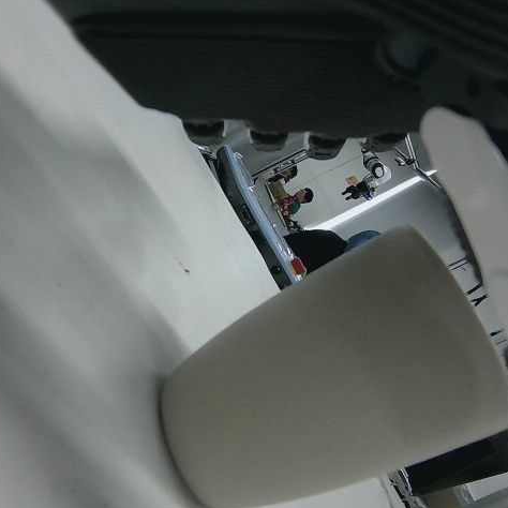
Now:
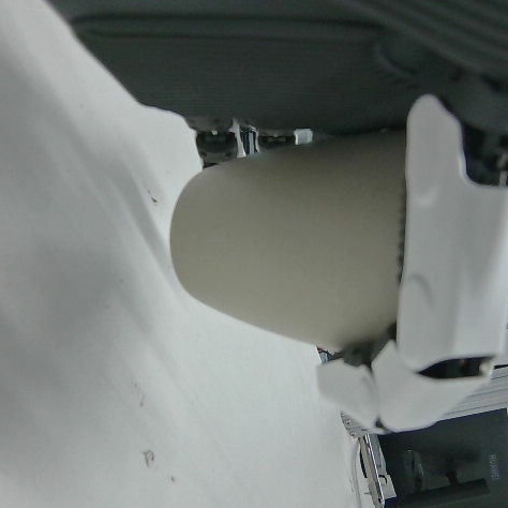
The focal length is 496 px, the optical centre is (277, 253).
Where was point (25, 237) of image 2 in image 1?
[128, 360]
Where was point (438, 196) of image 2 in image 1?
moved
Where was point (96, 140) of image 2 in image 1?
[136, 232]
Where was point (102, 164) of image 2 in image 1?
[146, 254]
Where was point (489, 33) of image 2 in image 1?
on the gripper
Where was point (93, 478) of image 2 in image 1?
out of view
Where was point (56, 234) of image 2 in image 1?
[144, 344]
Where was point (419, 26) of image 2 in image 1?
on the gripper
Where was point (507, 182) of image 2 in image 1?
on the gripper
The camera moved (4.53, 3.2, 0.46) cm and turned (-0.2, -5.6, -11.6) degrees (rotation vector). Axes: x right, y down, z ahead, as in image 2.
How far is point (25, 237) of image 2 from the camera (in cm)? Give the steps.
Same point in image 1: (128, 360)
Lens distortion: small
Corrected for the turn = (128, 360) rotated by (0.2, 5.6, 11.6) degrees = (162, 329)
Parallax in x = 162 - 25 = 137 px
Pixels from centre = 162 - 277 = -115 px
Depth = (focal length * move right - pixels from centre * move ahead) / parallax = (496 * 4.53 - (-115) * 0.46) / 137 = (2246.88 - (-52.9)) / 137 = 2299.78 / 137 = 16.8 cm
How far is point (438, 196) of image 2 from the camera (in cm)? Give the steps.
Same point in image 1: it moved, so can't triangulate
Depth ~ 8.0 cm
